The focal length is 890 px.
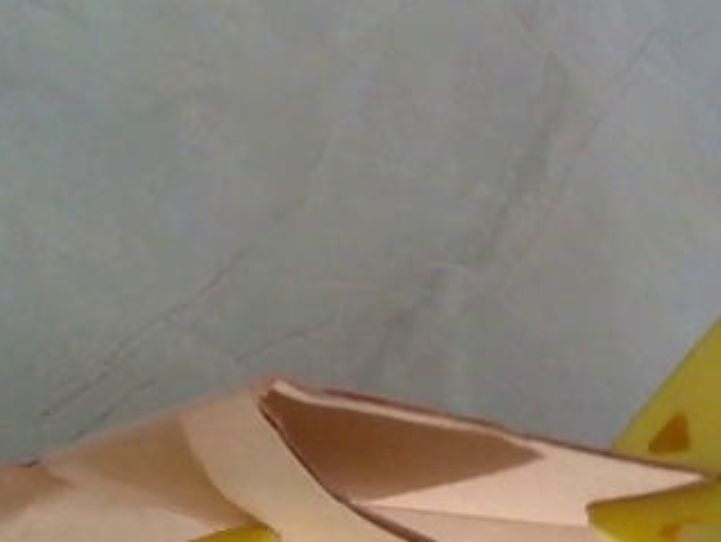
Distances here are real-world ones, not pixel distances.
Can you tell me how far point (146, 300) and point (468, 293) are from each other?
0.091 m

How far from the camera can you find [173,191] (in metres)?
0.185

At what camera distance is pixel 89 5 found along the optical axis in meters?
0.181

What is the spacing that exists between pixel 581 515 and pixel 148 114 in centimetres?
11.6

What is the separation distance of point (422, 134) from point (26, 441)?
0.126m

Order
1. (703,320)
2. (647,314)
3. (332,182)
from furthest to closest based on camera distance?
(703,320)
(647,314)
(332,182)

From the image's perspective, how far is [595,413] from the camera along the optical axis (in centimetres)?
26.3

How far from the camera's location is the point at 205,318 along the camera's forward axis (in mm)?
184

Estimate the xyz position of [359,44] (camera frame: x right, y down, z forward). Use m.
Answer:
(0.000, -0.058, 0.229)

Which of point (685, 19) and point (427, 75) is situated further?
point (685, 19)

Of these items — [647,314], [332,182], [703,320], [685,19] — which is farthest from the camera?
[685,19]

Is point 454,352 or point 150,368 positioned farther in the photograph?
point 454,352

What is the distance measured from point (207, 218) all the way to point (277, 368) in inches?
1.37

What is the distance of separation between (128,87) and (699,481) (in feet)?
0.432

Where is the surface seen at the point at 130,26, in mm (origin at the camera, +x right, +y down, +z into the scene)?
(-47, -50, 187)

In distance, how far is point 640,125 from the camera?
1.039 ft

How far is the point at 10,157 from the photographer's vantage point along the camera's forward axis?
0.165 metres

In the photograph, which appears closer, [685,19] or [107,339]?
[107,339]

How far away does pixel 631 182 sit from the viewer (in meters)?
0.303

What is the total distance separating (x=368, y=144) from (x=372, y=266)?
0.104ft

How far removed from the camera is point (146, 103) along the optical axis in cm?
18.5

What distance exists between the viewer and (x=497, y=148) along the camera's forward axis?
0.258 m

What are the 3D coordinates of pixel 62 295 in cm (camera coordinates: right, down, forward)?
(-5.3, 0.4, 16.7)
